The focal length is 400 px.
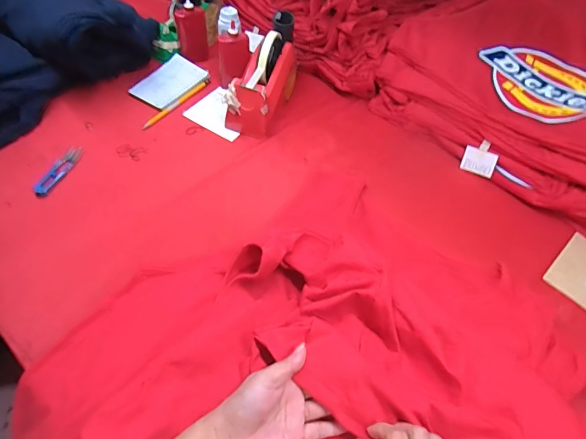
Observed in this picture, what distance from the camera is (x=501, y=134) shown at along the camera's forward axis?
658 mm

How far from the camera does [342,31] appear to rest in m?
0.70

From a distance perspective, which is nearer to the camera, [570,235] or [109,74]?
[570,235]

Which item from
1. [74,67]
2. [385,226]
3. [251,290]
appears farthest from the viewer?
[74,67]

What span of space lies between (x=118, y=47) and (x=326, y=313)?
0.58 m

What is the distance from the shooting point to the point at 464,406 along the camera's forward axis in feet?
1.37

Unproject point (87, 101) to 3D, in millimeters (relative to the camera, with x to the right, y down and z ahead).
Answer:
(-363, -209, 708)

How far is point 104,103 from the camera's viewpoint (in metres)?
0.71

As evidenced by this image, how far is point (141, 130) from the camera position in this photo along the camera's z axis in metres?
0.69

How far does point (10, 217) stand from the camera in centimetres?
56.1

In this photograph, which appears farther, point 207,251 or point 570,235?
point 570,235

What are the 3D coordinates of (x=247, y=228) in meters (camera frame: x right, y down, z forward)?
(-0.066, 0.012, 0.582)

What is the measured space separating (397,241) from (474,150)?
23.6cm

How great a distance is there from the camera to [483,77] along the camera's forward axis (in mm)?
675

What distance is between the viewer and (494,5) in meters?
0.74

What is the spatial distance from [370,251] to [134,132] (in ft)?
1.50

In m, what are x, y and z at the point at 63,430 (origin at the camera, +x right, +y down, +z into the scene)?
(-0.229, 0.211, 0.400)

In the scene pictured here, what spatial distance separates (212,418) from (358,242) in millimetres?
251

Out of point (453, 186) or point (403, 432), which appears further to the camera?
point (453, 186)

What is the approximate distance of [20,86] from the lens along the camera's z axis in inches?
26.12

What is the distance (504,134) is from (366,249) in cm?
35.5

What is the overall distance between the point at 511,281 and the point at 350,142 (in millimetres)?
339

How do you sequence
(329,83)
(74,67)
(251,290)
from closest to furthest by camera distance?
(251,290) < (74,67) < (329,83)
